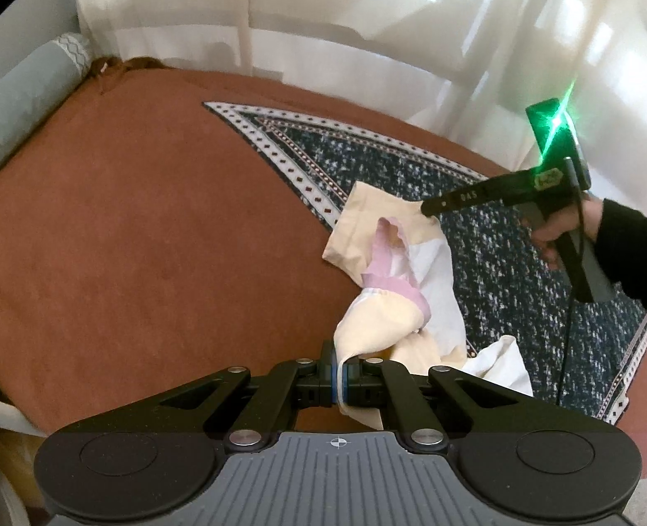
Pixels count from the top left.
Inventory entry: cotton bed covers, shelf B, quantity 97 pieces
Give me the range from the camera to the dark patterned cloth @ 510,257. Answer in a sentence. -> The distance between the lens and the dark patterned cloth @ 510,257 is 41.0 centimeters.
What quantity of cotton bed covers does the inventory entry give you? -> The entry lists 97 pieces.
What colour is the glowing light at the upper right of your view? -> Bright green
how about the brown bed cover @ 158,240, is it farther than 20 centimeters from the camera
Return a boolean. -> True
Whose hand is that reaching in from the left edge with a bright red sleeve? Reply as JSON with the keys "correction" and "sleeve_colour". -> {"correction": "The hand reaches in from the right edge, its sleeve is black rather than red, and whose it is can't be seen.", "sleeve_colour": "black"}
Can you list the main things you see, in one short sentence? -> I see a brown cover, a dark patterned cloth, a bundle of cream and white fabric, a pale curtain, a grey cushion, and a hand with a black device.
